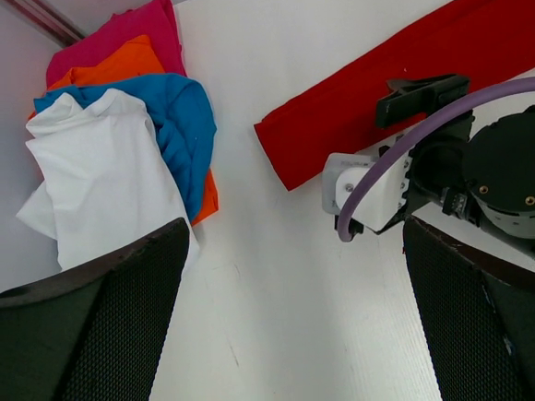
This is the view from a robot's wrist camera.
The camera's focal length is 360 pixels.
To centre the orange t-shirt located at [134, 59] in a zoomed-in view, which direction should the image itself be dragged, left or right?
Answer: Right
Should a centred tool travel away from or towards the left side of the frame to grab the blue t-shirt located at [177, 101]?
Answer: Towards
